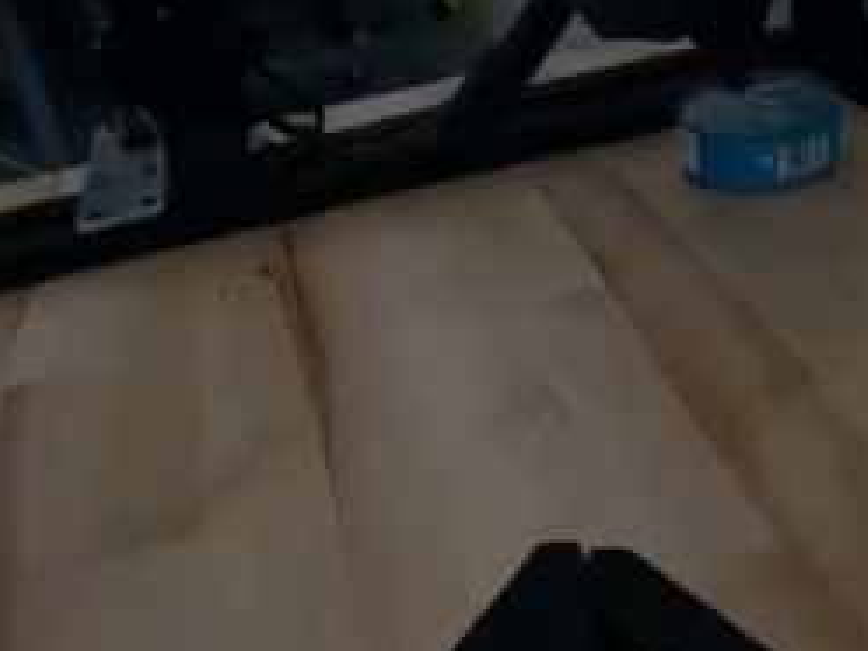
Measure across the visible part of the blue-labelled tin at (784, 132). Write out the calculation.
True size ≈ 7.7 cm
Edge pixels: (685, 141), (842, 127)
Apparent size = √((842 - 685)² + (141 - 127)²) = 158 px
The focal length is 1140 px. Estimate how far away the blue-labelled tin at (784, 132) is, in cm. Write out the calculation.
Depth = focal length · true size / apparent size = 1140 · 7.7 / 158 = 55.6 cm
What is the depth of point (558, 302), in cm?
50.3
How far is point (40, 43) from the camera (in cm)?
279.3
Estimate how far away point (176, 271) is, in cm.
59.2
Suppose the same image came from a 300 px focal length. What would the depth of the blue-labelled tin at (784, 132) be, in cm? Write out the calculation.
Depth = focal length · true size / apparent size = 300 · 7.7 / 158 = 14.6 cm
